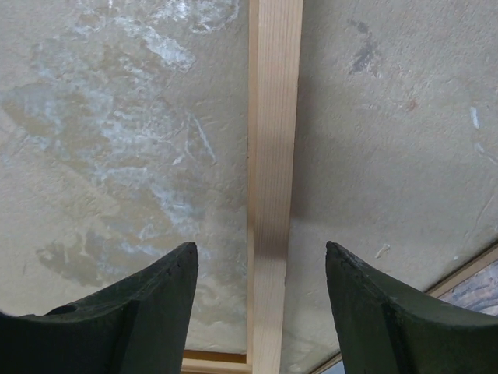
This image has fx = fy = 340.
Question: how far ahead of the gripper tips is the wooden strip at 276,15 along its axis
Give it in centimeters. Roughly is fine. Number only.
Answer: 4

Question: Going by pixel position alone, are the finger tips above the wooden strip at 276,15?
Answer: no

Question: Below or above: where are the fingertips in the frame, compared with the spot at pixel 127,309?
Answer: above

